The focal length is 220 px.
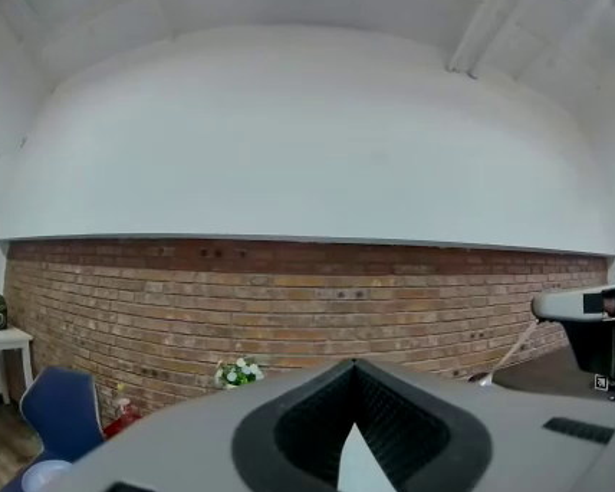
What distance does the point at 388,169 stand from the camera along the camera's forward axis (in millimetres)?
903

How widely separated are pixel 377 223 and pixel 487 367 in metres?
0.966

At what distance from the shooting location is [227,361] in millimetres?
872

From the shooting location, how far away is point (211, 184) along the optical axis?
35.84 inches

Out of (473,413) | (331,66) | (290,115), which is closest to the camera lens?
(473,413)

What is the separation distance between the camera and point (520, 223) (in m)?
0.828

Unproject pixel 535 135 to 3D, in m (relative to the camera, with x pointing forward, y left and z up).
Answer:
(0.980, -1.639, 0.867)

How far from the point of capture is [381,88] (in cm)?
102.8

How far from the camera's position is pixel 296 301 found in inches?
36.31

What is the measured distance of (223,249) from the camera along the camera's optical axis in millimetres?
990

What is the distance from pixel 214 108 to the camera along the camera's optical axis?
101.3 cm

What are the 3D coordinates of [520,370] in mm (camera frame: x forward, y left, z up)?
(687, -1074, -652)

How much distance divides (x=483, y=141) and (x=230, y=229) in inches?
56.19

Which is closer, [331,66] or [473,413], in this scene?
[473,413]

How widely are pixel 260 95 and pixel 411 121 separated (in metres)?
0.798

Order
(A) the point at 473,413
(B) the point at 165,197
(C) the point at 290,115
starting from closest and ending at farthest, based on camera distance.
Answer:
(A) the point at 473,413 → (B) the point at 165,197 → (C) the point at 290,115

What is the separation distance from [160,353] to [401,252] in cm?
123.8

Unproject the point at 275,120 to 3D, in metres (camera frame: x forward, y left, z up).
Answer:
(0.977, 0.169, 0.601)

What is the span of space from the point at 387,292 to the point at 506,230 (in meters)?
0.717

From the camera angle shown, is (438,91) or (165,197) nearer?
(165,197)

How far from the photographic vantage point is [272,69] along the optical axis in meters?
1.071

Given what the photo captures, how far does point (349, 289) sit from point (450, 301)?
0.509 meters

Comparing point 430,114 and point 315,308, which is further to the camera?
point 430,114
